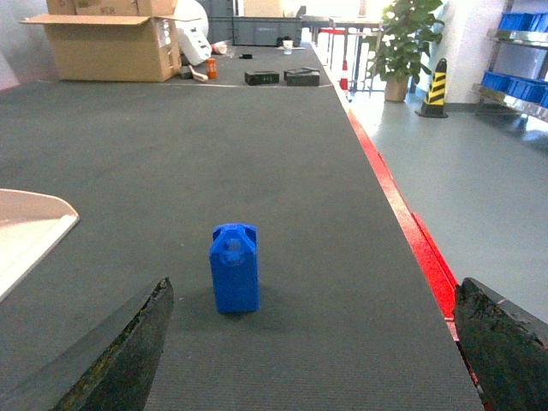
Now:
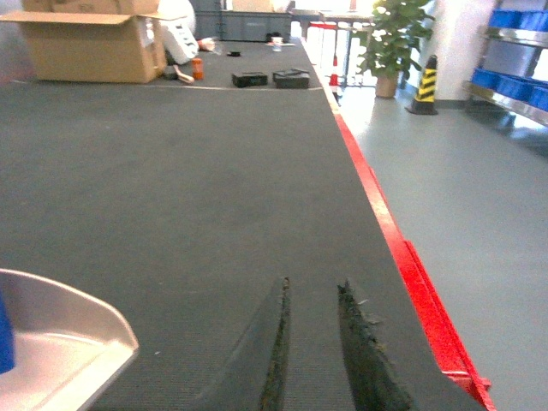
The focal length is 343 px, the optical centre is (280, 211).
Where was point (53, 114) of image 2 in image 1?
[76, 108]
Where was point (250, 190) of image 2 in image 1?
[264, 171]
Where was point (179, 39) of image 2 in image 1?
[193, 42]
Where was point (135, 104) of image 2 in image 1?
[153, 100]
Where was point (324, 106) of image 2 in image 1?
[334, 100]
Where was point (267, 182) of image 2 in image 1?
[280, 164]
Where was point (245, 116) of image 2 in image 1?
[258, 109]
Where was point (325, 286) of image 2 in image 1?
[336, 248]
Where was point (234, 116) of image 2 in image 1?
[247, 109]
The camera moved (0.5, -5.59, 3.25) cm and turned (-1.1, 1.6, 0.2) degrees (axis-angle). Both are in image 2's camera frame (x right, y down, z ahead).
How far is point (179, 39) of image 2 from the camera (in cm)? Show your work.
Match in image 1: (193, 42)
Lens distortion: small
With the camera's turn undone = (193, 42) rotated by (1.1, -1.6, -0.2) degrees = (181, 33)
Parallax in y = 33 - 39 = -6 px, too small to triangulate
Depth by eye: about 181.4 cm
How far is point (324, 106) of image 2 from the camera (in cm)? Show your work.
Match in image 1: (334, 100)
Lens distortion: small
With the camera's turn undone = (334, 100) rotated by (1.1, -1.6, -0.2) degrees = (324, 93)
Parallax in y = 93 - 106 = -13 px
Pixels from centre = 93 - 211 = -118 px
Depth = (focal length * move down - pixels from centre * move ahead) / parallax = (343 * (-5.59) - (-118) * 3.25) / (-13) = (-1917.37 - (-383.5)) / (-13) = -1533.87 / (-13) = 118.0 cm
